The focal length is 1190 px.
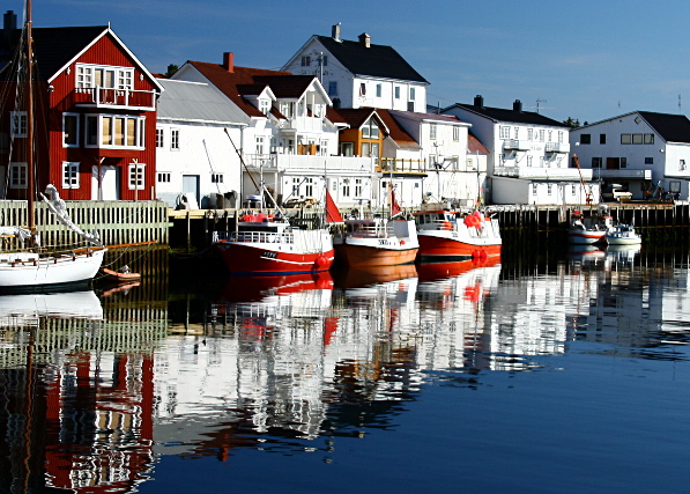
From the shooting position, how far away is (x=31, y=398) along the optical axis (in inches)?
1063

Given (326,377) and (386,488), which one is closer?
(386,488)

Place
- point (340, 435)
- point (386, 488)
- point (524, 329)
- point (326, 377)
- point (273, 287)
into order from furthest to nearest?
point (273, 287), point (524, 329), point (326, 377), point (340, 435), point (386, 488)

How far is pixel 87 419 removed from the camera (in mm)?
24943

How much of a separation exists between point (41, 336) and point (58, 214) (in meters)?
18.5

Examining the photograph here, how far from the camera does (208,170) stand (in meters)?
76.0

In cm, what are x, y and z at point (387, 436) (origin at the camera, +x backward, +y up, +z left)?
(-2387, -381, -86)

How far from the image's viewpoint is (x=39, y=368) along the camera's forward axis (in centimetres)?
3120

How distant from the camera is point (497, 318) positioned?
4633 centimetres

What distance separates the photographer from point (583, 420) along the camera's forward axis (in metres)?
26.1

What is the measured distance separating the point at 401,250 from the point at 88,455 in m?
50.6

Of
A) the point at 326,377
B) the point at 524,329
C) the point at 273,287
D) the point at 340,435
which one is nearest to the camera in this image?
the point at 340,435

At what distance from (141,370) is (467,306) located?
22466 millimetres

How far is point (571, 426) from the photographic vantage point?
83.5 ft

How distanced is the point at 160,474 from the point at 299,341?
17876 millimetres

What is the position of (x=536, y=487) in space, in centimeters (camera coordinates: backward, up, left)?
(-2026, -408, -325)

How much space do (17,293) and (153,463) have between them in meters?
30.1

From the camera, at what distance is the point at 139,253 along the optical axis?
2403 inches

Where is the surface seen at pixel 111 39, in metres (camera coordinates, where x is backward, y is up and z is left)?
(-66.12, 11.61, 13.10)

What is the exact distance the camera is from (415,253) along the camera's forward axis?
73.6 m

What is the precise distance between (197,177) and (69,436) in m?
52.8

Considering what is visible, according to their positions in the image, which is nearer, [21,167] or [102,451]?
[102,451]

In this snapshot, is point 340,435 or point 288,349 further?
point 288,349
